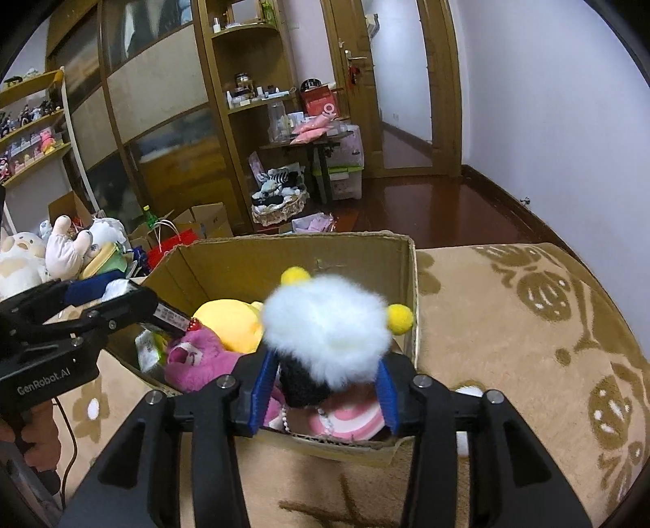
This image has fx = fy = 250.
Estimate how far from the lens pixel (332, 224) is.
roughly 107.4 centimeters
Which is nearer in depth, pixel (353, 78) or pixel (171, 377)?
pixel (171, 377)
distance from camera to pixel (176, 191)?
roughly 126.1 centimeters
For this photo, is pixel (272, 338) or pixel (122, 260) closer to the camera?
pixel (272, 338)
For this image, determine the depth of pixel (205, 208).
roughly 115.3 centimeters
